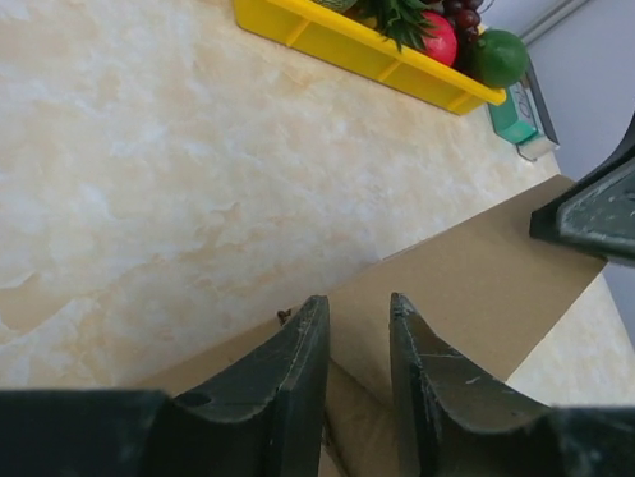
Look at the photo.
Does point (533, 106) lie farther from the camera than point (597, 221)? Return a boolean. True
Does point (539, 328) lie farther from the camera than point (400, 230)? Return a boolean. False
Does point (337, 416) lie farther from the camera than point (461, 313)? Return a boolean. False
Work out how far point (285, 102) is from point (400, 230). Approximately 6.5 inches.
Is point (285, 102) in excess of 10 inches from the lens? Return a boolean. True
